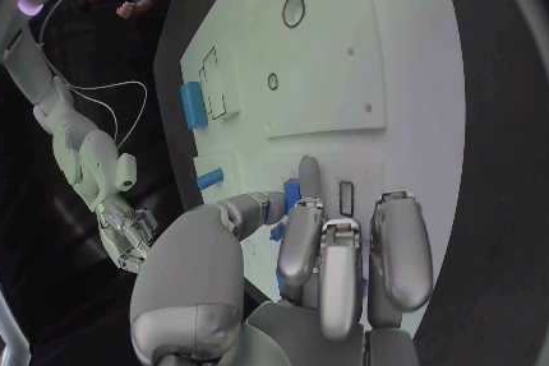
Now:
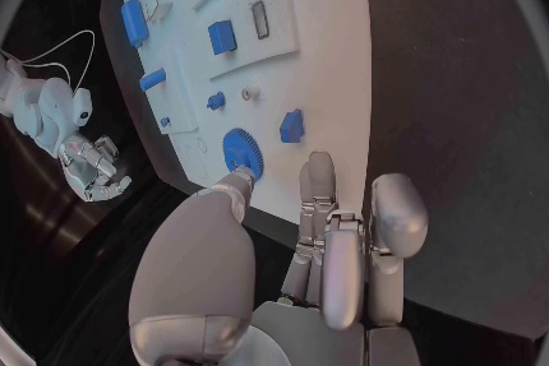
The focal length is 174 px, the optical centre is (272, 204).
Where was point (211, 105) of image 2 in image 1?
[273, 237]
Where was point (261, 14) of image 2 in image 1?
[348, 193]
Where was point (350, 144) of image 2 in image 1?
[402, 317]
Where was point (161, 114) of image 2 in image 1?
[209, 200]
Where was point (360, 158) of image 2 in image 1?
[408, 327]
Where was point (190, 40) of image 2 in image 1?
[257, 160]
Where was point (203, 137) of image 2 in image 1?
[253, 243]
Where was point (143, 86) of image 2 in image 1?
[199, 184]
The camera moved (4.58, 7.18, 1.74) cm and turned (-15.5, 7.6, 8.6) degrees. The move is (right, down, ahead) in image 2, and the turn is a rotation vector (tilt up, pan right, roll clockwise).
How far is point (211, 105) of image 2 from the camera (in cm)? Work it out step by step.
Match in image 1: (273, 237)
Lens distortion: too large to triangulate
Depth: about 18.6 cm
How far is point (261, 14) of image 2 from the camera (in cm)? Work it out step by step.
Match in image 1: (348, 193)
Lens distortion: too large to triangulate
Depth: about 10.6 cm
